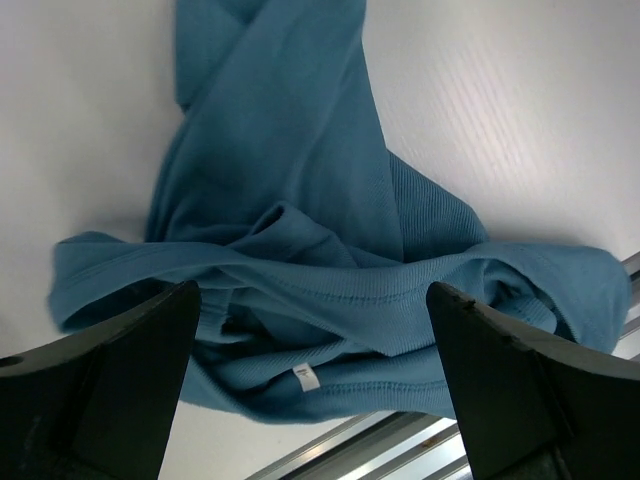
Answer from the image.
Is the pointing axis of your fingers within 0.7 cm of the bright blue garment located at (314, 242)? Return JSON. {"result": false}
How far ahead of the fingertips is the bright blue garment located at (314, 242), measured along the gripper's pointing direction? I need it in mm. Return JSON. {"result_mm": 41}
